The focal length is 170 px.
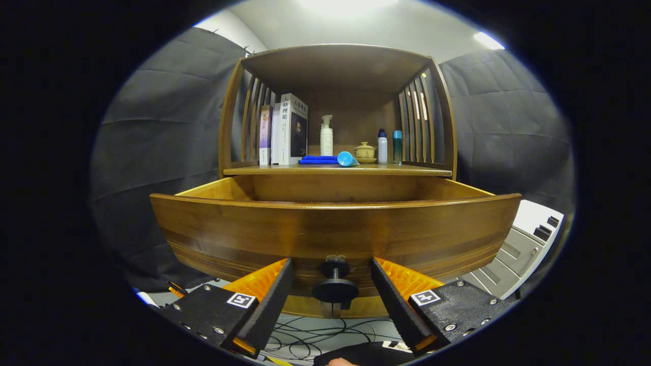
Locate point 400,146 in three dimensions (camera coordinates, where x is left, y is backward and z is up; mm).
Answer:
(-256, -540, 178)

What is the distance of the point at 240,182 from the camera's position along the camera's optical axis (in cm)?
37.4

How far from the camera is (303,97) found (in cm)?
60.9

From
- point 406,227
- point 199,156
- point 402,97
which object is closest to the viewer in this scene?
point 406,227

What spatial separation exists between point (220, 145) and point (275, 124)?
0.218 metres

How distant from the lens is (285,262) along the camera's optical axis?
0.135 metres

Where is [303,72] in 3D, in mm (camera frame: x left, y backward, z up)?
(86, -424, 453)

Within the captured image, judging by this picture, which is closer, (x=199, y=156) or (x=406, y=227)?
(x=406, y=227)

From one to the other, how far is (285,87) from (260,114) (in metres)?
0.195

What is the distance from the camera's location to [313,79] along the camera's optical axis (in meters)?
0.478

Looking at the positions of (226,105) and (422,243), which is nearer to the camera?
(422,243)

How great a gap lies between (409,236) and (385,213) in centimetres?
3.9

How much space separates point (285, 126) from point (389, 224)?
45.6cm

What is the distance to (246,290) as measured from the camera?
0.081 m

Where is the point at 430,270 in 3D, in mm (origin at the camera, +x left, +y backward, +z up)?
(-121, -148, -111)

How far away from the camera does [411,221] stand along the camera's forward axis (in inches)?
5.22

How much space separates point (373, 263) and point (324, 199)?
1.001ft

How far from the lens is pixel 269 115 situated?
0.482 m

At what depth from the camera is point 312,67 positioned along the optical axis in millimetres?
386

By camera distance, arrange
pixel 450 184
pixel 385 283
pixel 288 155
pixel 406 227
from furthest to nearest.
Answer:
pixel 288 155, pixel 450 184, pixel 406 227, pixel 385 283

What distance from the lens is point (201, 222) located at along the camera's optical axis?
141mm

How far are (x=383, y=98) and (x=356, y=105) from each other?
0.423 ft

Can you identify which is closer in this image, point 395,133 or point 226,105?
point 226,105
